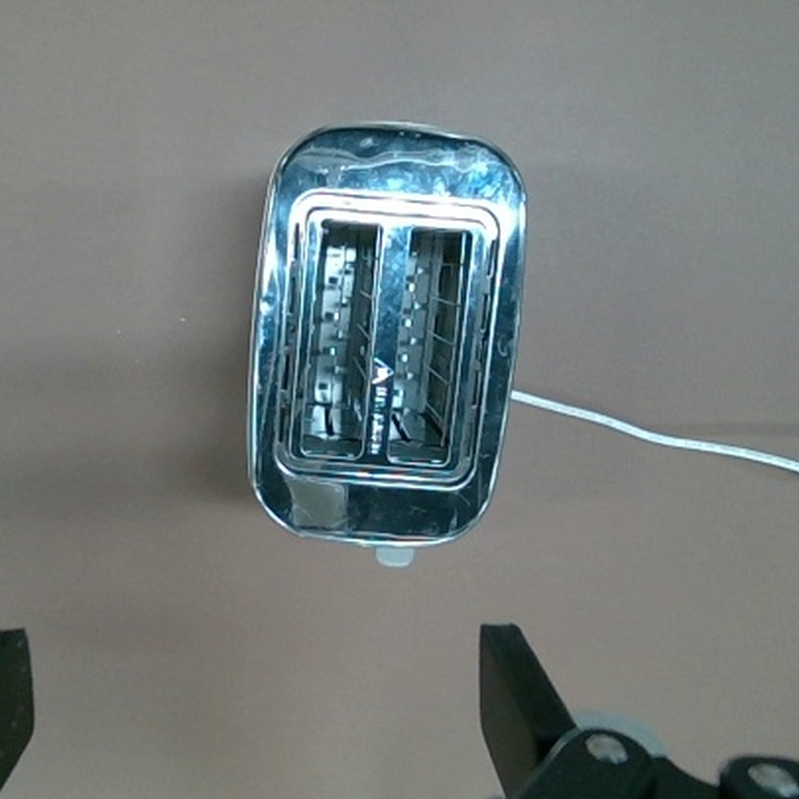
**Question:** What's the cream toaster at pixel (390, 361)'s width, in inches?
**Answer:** To fit around the cream toaster at pixel (390, 361), the fingers should spread 6.1 in.

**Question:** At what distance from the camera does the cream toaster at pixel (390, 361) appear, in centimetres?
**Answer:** Along the camera's viewing axis, the cream toaster at pixel (390, 361) is 44.5 cm out.

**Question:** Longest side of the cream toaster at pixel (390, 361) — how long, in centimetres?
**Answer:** Physically, the cream toaster at pixel (390, 361) is about 24.6 cm in length.

